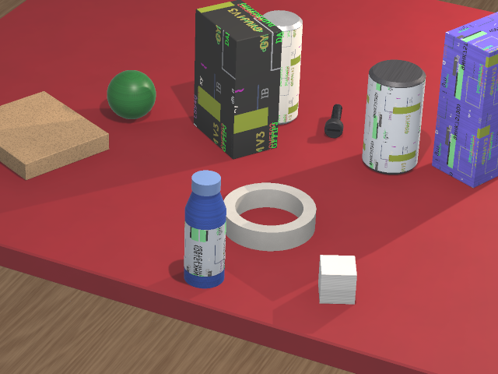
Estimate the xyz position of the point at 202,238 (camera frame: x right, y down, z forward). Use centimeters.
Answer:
(-4.8, 5.2, 169.1)

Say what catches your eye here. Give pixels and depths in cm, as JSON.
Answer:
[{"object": "bolt", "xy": [334, 123], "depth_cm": 199.4}, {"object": "box", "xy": [45, 135], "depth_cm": 194.3}]

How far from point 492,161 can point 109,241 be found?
0.463 m

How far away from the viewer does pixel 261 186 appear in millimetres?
1857

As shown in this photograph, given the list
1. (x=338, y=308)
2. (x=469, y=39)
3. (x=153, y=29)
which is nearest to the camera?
(x=338, y=308)

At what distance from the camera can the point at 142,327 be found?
10.463 feet

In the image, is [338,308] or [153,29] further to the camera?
[153,29]

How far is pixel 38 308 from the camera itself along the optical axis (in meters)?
3.231

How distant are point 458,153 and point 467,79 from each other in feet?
0.322

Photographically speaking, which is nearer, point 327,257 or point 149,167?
point 327,257

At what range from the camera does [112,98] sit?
2.002 meters

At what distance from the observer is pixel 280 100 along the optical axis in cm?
200.9

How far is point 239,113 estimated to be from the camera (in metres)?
1.925

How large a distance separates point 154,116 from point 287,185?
255mm

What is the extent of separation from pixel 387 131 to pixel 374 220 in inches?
4.64

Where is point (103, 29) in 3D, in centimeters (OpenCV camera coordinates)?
(-19.9, -21.5, 224.5)

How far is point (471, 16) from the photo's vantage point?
7.602 ft

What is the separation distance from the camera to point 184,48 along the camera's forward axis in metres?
2.202
